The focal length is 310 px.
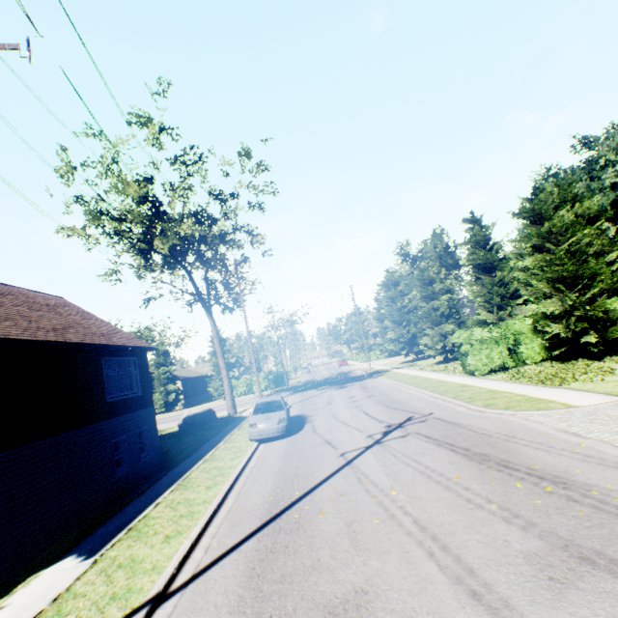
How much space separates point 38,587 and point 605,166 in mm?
87980

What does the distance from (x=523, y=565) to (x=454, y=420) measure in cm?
730

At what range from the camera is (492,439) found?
841cm

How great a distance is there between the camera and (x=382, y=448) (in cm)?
967

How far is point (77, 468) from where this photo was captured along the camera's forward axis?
38.9ft

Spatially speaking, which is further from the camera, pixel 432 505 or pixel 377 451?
pixel 377 451

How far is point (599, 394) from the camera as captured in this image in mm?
9992

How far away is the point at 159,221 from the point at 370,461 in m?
20.7

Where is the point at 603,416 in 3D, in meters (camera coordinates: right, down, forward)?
(7.84, 2.86, 8.21)

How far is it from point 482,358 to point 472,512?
14783 millimetres

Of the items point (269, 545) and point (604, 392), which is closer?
point (269, 545)

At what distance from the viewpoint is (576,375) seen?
13.4 meters

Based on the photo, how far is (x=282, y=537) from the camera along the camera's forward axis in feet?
19.7

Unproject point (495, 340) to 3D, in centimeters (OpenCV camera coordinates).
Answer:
(1114, 187, 1842)

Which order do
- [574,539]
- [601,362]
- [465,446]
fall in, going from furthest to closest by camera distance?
[601,362]
[465,446]
[574,539]

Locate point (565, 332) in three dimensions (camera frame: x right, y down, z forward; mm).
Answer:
(13113, 1210, 15805)

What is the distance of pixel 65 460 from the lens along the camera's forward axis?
37.4ft

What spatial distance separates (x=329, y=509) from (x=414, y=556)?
2.38 metres

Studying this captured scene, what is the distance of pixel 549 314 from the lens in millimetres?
17125

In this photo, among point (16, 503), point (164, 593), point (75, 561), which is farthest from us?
point (16, 503)

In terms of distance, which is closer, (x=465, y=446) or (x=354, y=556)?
(x=354, y=556)

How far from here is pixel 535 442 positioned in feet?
25.1

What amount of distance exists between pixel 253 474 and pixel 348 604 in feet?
21.6
